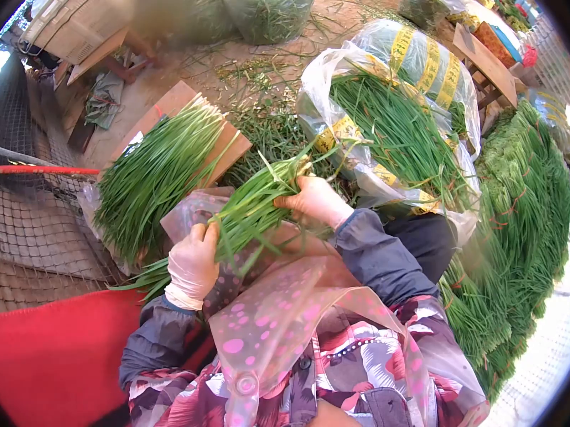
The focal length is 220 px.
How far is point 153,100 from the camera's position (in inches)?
33.35

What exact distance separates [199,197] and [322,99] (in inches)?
13.94

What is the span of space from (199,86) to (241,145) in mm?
590

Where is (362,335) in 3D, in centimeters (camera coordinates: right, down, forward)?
(7.9, 12.2, 18.5)

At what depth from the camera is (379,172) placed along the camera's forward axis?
1.598 feet

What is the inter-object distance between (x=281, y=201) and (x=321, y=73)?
33.9 centimetres

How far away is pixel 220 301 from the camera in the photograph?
1.240ft

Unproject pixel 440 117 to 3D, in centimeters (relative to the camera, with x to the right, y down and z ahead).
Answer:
(48.7, -29.5, 50.5)

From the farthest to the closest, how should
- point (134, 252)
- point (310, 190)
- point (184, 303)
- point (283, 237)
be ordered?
point (134, 252) > point (283, 237) > point (310, 190) > point (184, 303)

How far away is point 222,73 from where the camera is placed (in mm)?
823

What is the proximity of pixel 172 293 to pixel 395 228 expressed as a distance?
1.560ft

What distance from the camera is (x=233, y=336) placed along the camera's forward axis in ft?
0.727

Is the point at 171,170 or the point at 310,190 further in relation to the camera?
the point at 171,170

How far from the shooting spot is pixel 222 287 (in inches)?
15.14

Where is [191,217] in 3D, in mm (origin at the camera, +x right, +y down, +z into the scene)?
(-179, 8, 392)

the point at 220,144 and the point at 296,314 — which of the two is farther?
the point at 220,144

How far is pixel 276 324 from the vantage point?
21.8 cm

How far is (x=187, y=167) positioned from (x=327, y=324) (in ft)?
1.488

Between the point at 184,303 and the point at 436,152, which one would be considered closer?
the point at 184,303

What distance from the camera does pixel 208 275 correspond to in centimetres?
29.8

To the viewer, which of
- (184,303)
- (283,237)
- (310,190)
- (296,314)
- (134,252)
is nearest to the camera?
(296,314)

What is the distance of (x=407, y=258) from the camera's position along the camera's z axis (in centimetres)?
29.4

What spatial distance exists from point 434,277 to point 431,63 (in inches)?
30.18
